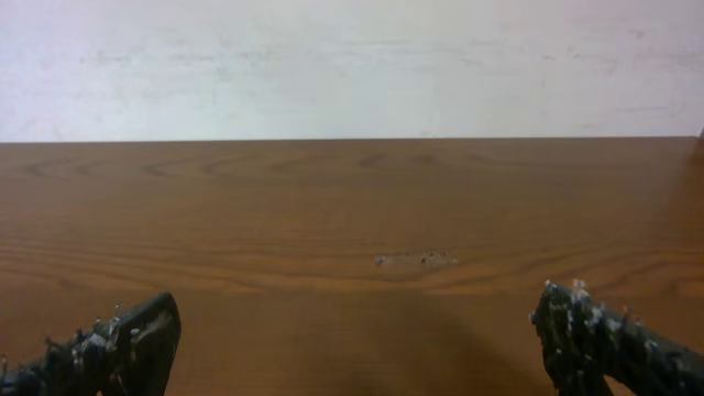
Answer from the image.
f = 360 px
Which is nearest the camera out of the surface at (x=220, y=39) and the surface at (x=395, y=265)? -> the surface at (x=395, y=265)
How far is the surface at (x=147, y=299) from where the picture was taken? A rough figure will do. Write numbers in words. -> thirty-two centimetres
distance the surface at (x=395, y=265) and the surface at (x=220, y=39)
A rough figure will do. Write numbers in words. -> forty-four centimetres
